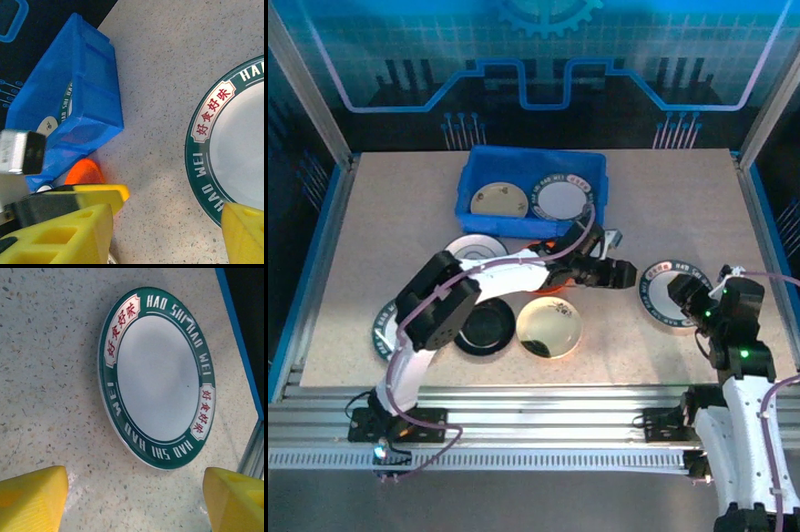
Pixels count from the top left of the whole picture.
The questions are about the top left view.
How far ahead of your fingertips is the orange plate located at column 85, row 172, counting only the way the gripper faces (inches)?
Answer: Approximately 10.5 inches.
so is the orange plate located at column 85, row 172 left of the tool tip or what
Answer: yes
